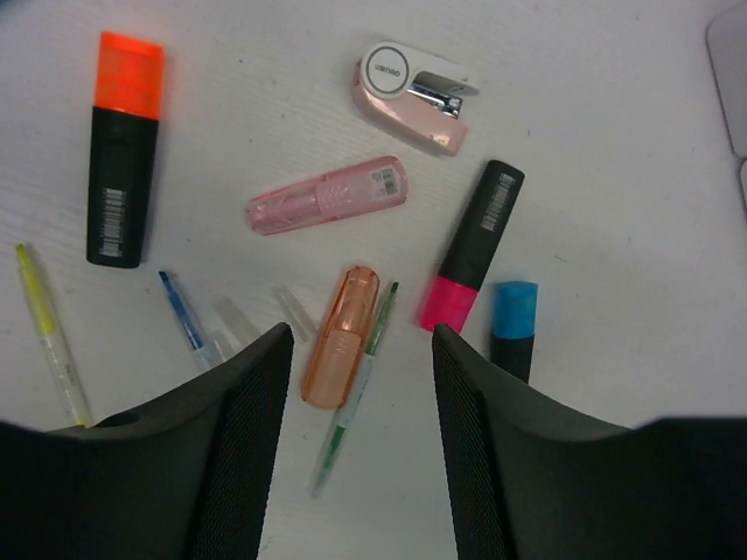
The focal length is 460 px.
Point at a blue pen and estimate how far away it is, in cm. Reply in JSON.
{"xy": [184, 313], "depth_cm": 24.0}
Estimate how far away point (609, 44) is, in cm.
26.5
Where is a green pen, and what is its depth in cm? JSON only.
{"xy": [356, 391], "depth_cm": 27.6}
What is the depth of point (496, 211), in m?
0.26
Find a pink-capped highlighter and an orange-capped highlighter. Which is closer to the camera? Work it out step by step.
Pink-capped highlighter: pixel (473, 246), depth ≈ 25.9 cm
Orange-capped highlighter: pixel (126, 146), depth ≈ 20.6 cm
Depths: 20.6 < 25.9
Closer: orange-capped highlighter
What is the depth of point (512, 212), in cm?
27.5
